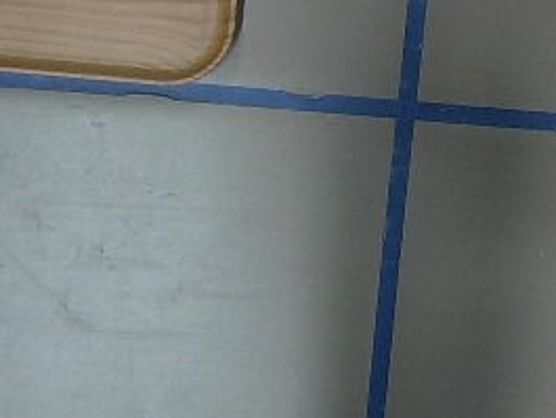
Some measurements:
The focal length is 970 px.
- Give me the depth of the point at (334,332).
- That's 529 mm.
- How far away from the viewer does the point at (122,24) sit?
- I'd say 497 mm.
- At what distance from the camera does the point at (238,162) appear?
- The camera is 512 mm from the point at (238,162).
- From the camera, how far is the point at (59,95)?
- I'd estimate 504 mm.
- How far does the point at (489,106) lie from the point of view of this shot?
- Somewhere near 507 mm.
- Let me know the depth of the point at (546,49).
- Around 502 mm.
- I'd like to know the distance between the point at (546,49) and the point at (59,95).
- Somewhere around 256 mm.
